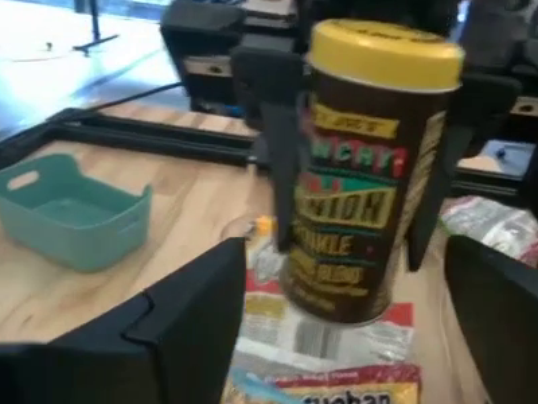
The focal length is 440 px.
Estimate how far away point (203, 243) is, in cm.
48.4
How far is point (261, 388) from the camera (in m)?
0.198
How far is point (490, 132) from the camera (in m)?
0.185
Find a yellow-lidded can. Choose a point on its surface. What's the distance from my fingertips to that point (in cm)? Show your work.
Where the fingertips would meet: pixel (353, 258), depth ≈ 11.0 cm
Yellow-lidded can: pixel (386, 65), depth ≈ 12.1 cm
Ahead = object depth - fingertip depth = 12.1 - 11.0 = 1.1 cm
Right of the fingertips ≈ 1.0 cm
Down from the fingertips ≈ -5.1 cm
Distance = √(ahead² + right² + down²) = √(1.1² + 1.0² + (-5.1)²) = 5.3 cm
